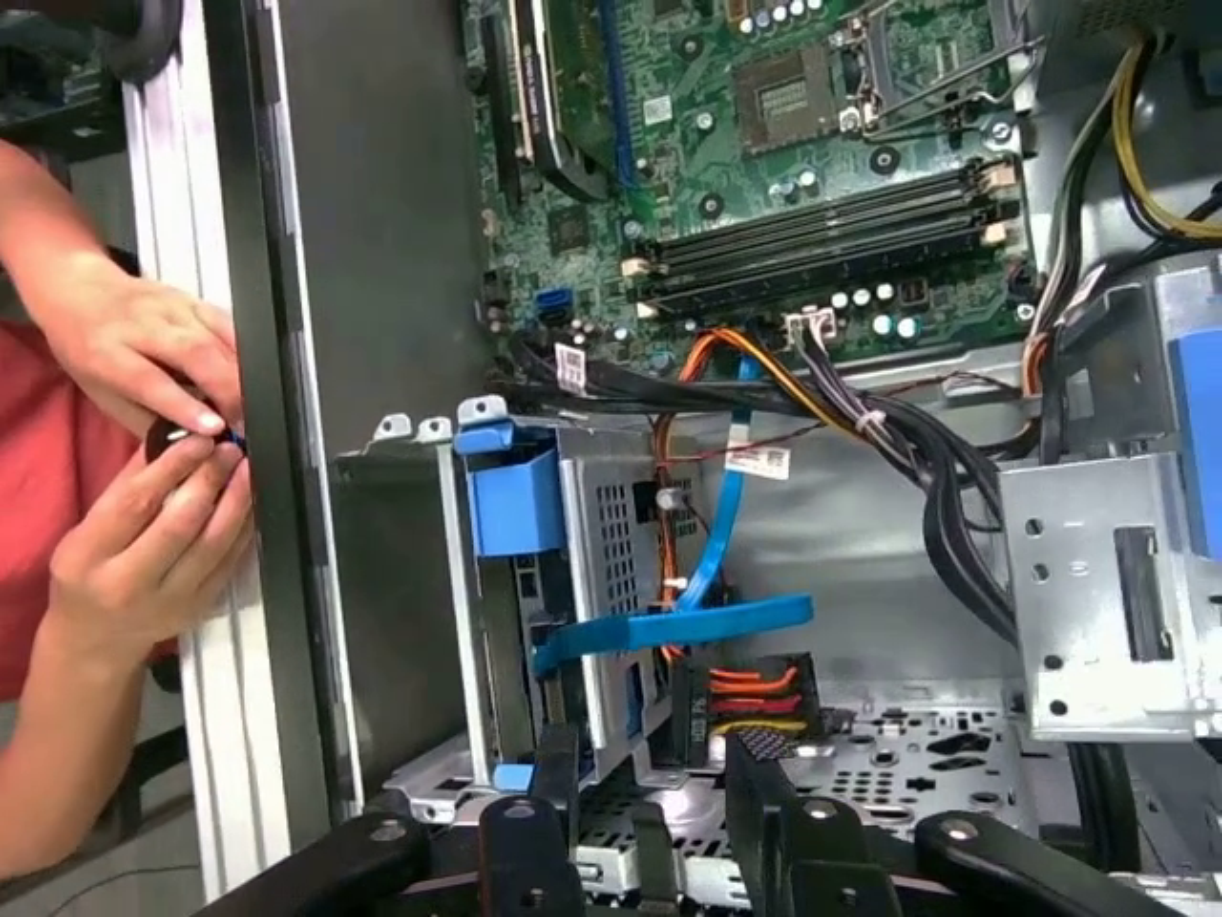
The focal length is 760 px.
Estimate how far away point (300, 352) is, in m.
0.246
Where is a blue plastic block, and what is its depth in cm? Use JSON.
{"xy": [516, 497], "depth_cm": 22.7}
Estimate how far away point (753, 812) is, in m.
0.127
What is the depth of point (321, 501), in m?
0.244
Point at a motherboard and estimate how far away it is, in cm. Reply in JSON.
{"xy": [701, 163], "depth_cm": 34.6}
